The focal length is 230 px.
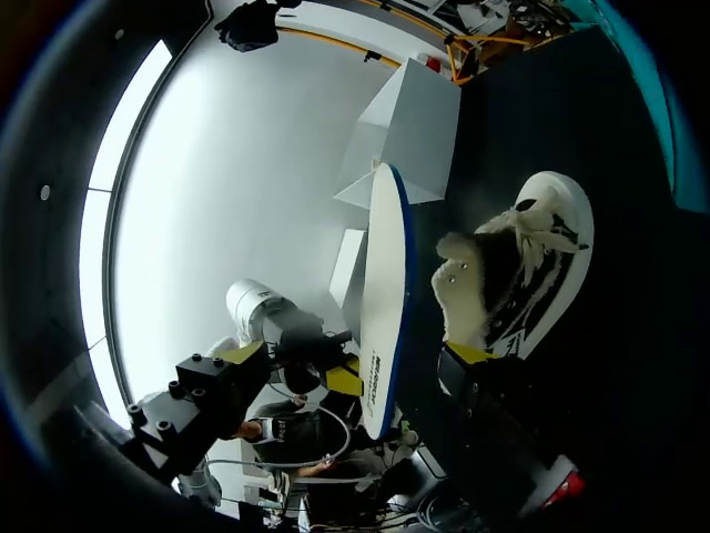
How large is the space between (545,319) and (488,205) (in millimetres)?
190

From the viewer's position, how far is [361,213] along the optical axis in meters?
1.641

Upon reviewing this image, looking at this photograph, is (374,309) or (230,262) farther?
(230,262)

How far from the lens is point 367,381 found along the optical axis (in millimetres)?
196

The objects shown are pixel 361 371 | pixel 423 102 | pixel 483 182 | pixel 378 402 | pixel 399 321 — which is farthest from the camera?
pixel 423 102

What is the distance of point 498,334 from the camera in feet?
0.508

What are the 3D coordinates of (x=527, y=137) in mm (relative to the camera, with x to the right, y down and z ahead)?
(235, -175, 221)

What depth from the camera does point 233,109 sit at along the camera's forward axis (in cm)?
124.9

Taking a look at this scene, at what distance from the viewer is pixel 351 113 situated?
1466 millimetres

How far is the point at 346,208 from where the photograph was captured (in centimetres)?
160.8

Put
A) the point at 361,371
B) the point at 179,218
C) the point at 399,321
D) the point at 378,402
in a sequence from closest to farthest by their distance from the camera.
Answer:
the point at 399,321 < the point at 378,402 < the point at 361,371 < the point at 179,218

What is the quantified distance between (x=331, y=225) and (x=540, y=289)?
1.523 metres

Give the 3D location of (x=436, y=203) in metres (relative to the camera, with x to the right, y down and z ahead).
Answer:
(0.153, -0.117, 0.420)

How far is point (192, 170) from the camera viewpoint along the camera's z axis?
1.270 meters

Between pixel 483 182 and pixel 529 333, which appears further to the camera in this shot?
pixel 483 182

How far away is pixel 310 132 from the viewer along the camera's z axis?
143.3 cm

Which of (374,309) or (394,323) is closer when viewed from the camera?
(394,323)

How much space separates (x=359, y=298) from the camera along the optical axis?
68.1 centimetres

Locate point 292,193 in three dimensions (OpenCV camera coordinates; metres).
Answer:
(-0.436, -0.479, 1.496)

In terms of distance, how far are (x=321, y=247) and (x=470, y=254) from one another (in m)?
1.510

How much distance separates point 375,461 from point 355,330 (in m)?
1.548

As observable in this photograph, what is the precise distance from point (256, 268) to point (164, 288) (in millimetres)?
813

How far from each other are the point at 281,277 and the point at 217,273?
1.558 feet
